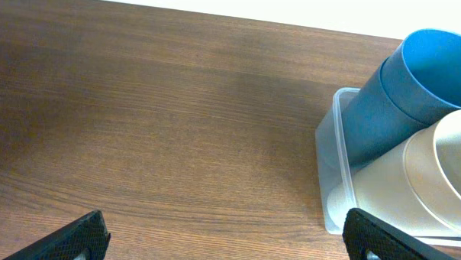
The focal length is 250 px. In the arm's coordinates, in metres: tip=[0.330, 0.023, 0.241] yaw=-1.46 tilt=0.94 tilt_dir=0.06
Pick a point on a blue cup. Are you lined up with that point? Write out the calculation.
Blue cup: at (427, 69)
Going straight down, the gripper lands at: (214, 252)
Error right in the picture ≈ 0.214 m
Error up in the picture ≈ 0.166 m
Picture right, in the arm's axes = (cos(yaw), sin(yaw)) = (cos(-1.46), sin(-1.46)) = (0.111, -0.994)
Picture up, in the arm's axes = (-sin(yaw), cos(yaw)) = (0.994, 0.111)
Move = error right × picture right + error up × picture up = 0.214 × (0.111, -0.994) + 0.166 × (0.994, 0.111) = (0.189, -0.194) m
Target = tip + move = (0.330, 0.023) + (0.189, -0.194) = (0.519, -0.171) m
Distance to move = √(0.189² + (-0.194)²) = 0.271 m
Lined up (within 0.02 m)? 0.271 ≥ 0.02, so no
